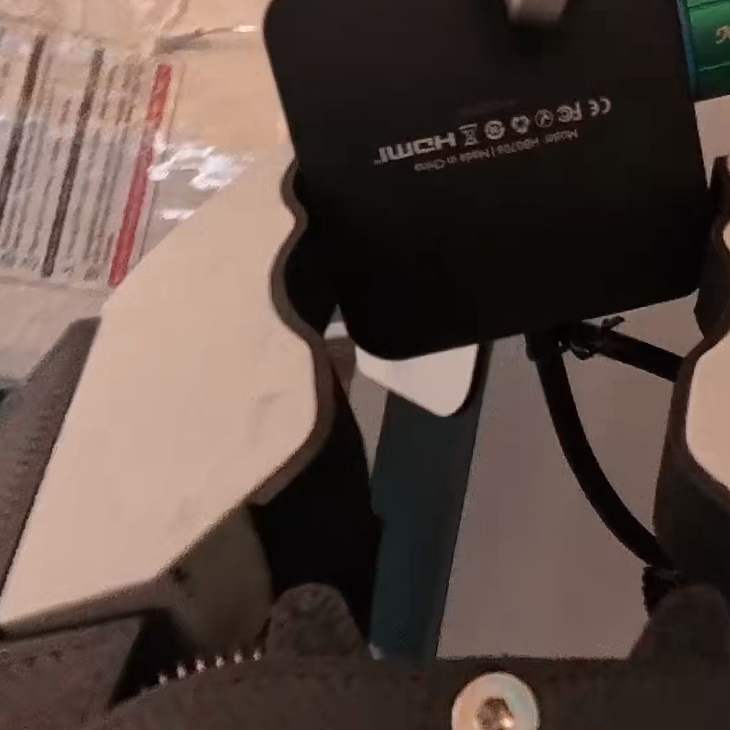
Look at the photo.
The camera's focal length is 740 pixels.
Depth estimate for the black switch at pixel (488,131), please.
It's 4.2 inches away.
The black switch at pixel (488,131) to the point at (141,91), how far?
Roughly 13.1 inches.
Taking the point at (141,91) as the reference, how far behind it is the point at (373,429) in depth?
My estimate is 8.2 inches.
